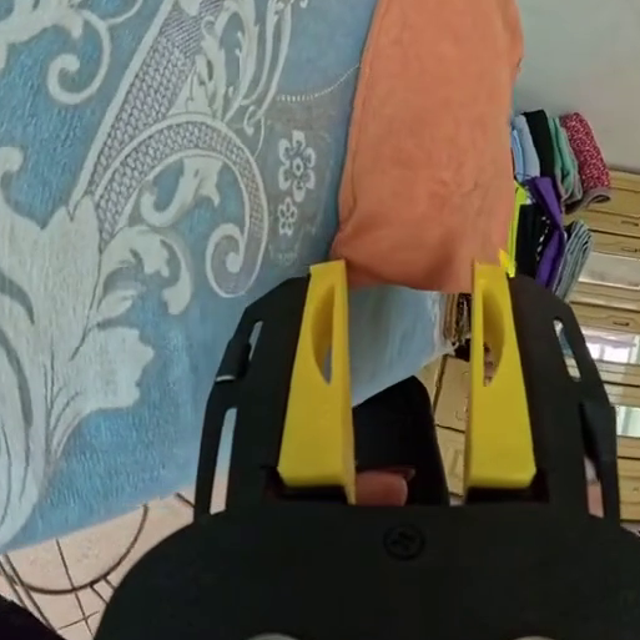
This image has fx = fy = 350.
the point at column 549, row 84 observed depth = 0.980 metres
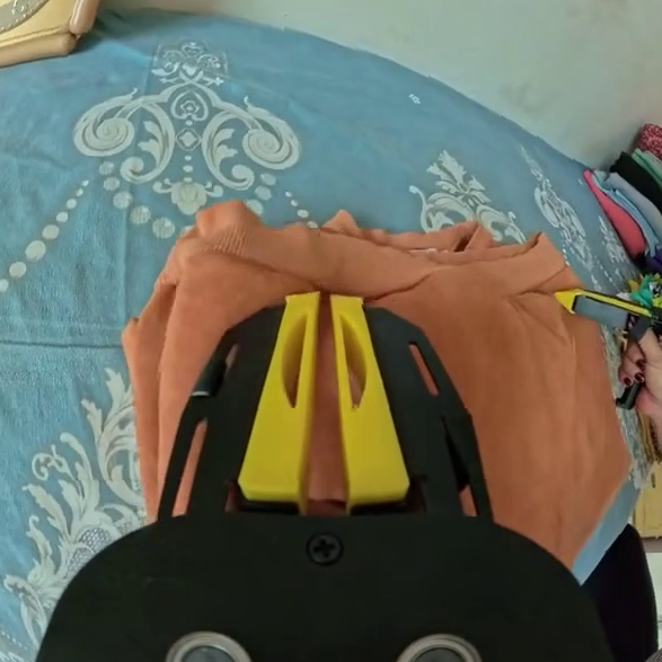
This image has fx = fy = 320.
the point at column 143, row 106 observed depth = 0.278 metres
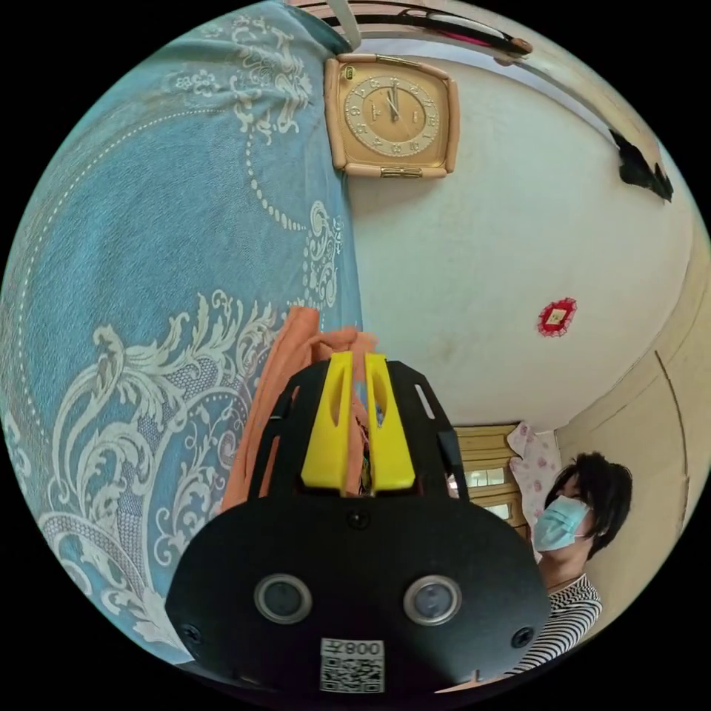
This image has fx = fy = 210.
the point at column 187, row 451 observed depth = 0.127 metres
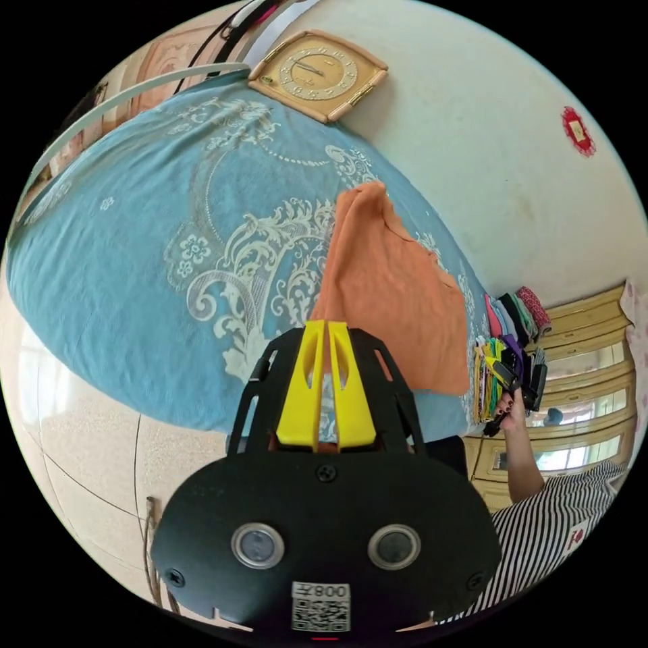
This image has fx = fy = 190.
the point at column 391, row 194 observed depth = 0.572 metres
